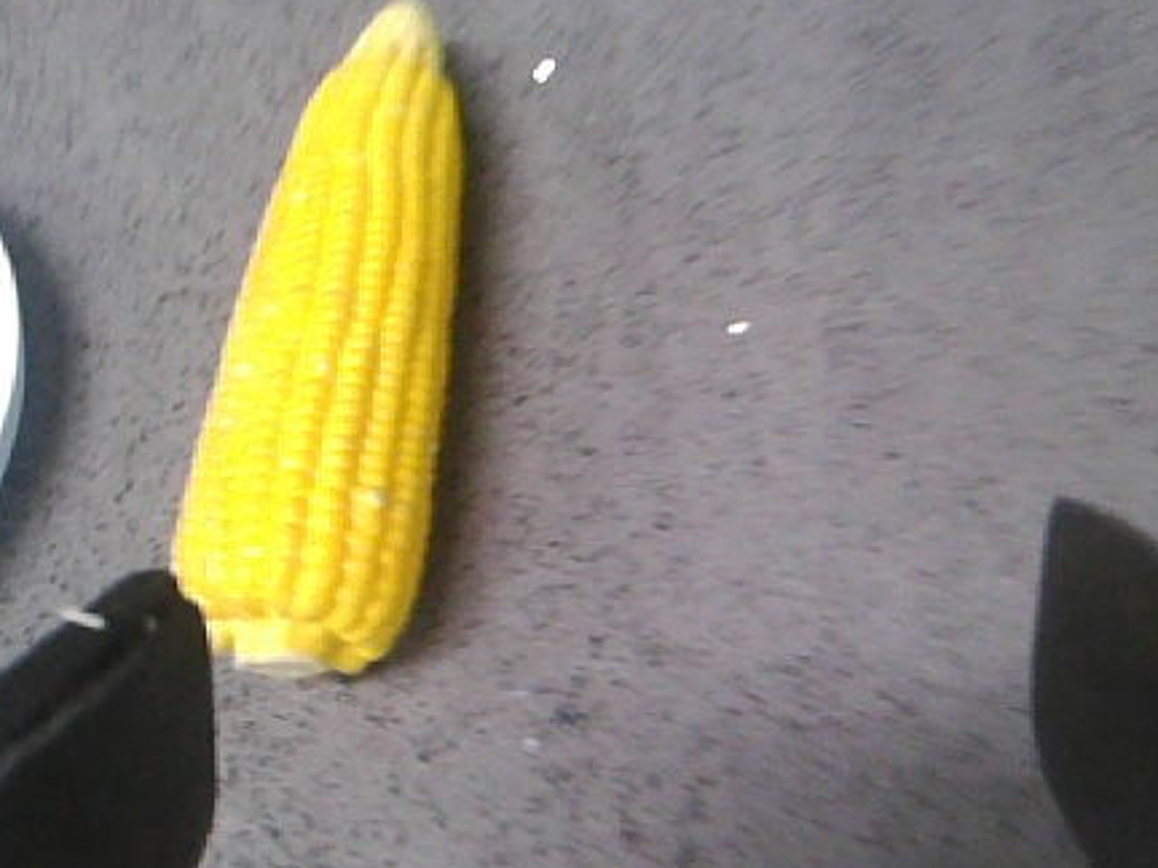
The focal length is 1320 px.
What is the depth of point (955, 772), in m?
0.27
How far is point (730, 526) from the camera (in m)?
0.30
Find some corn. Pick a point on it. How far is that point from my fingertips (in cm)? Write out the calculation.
Where the fingertips would meet: pixel (639, 658), depth ≈ 11.7 cm
Corn: pixel (301, 539), depth ≈ 26.0 cm
Forward = object depth - fingertip depth = 26.0 - 11.7 = 14.3 cm
Right of the fingertips ≈ -6.3 cm
Down from the fingertips ≈ 1.6 cm
Straight-line distance = √(forward² + right² + down²) = √(14.3² + (-6.3)² + 1.6²) = 15.7 cm
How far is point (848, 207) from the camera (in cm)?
34.6
